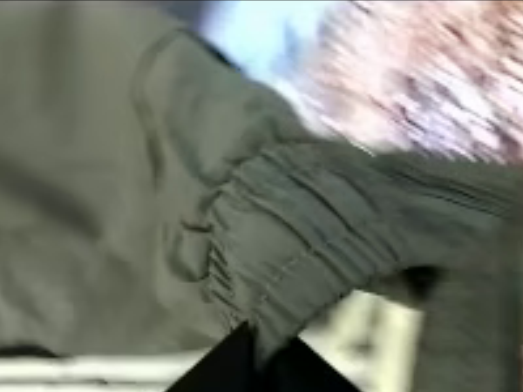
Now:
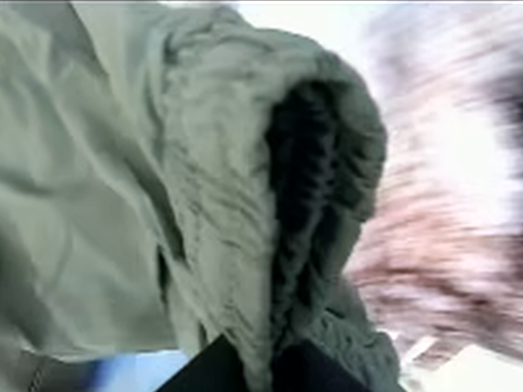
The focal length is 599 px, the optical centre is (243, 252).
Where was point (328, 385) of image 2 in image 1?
on the gripper
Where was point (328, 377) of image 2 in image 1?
on the gripper
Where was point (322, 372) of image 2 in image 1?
on the gripper
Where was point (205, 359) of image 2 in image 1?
on the gripper
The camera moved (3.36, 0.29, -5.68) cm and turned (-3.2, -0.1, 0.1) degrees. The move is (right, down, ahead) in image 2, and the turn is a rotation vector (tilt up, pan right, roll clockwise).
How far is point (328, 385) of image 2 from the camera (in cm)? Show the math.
Match in image 1: it moves with the camera, so can't triangulate
Depth by eye ≈ 11.7 cm
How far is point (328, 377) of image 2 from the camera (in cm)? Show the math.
Match in image 1: it moves with the camera, so can't triangulate
Depth by eye ≈ 12.0 cm
